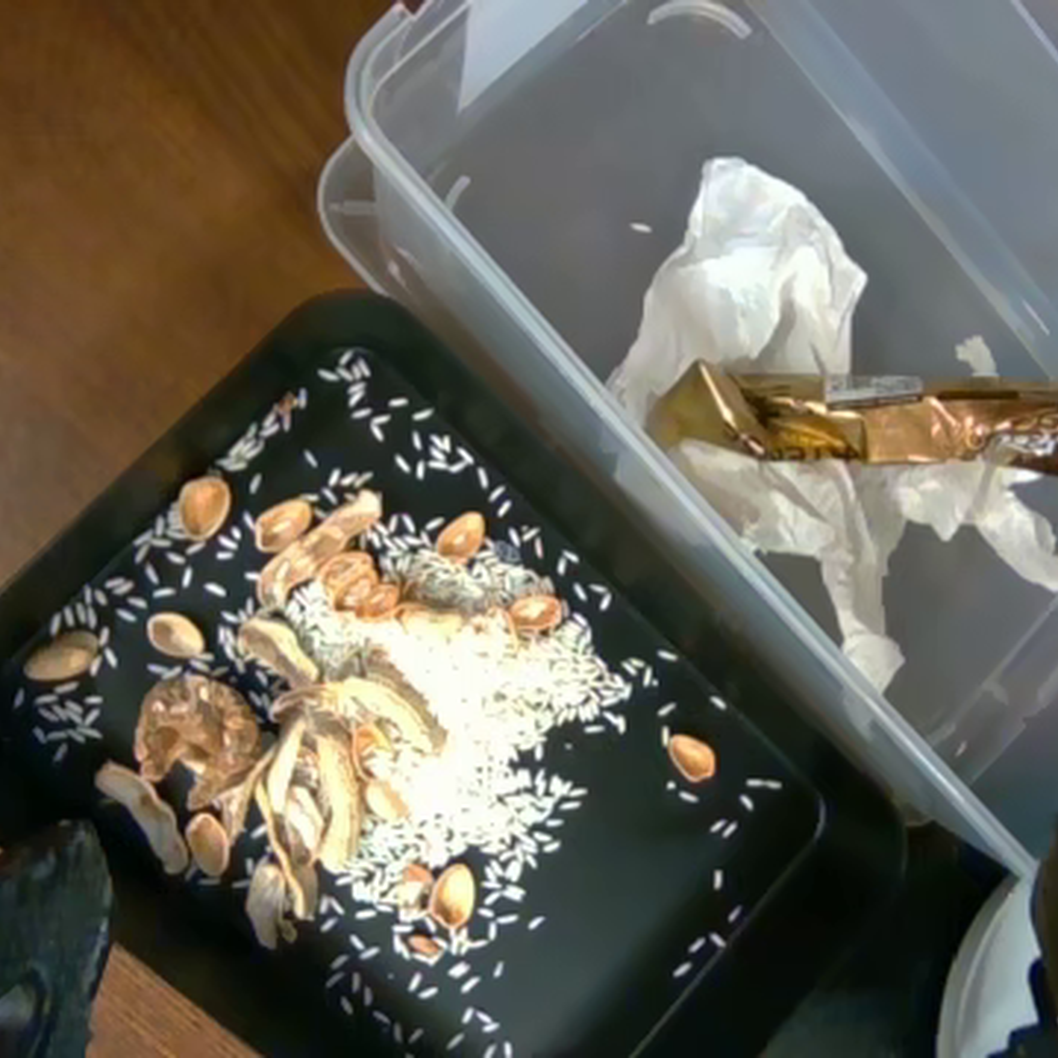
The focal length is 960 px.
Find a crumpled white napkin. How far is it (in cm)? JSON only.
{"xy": [771, 327], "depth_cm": 33.3}
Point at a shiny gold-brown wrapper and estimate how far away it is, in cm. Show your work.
Position in the image: (933, 427)
Opposite edges: (918, 464), (925, 382)
Size in pixels = √((925 − 918)² + (464 − 382)²) = 82 px
True size ≈ 2.6 cm
Depth = focal length × true size ÷ size in pixels = 960 × 2.6 ÷ 82 = 30.4 cm
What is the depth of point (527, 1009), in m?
0.334
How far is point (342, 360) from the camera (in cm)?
31.9
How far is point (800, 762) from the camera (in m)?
0.354
